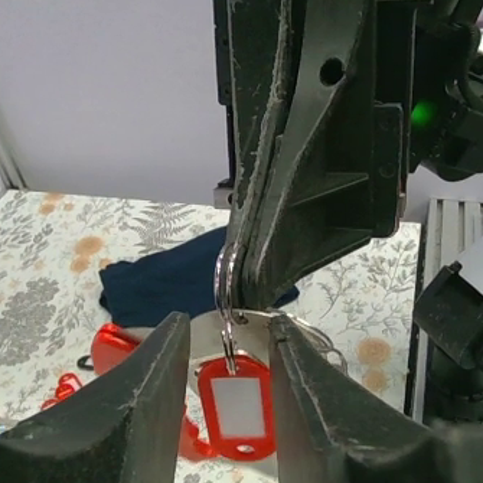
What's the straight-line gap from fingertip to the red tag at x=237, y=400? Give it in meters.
I'd put it at 0.027 m.
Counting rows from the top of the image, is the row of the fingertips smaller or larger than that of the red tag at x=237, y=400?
The row number is smaller for the fingertips.
